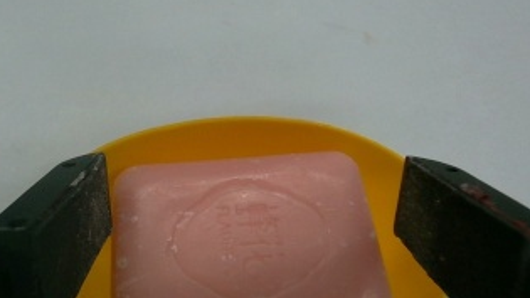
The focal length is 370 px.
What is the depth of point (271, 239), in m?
0.10
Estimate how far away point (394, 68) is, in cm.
20.6
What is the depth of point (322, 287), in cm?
9.7
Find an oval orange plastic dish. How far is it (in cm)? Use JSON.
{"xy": [233, 137], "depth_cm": 11.9}
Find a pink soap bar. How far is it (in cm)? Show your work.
Position in the image: (248, 260)
Endpoints: (113, 259), (375, 239)
Size in the image = sqrt((375 - 113)^2 + (259 - 239)^2) = 263 px
Physical size ≈ 7.3 cm
Distance = focal length * physical size / size in the image = 370 * 7.3 / 263 = 10.3 cm
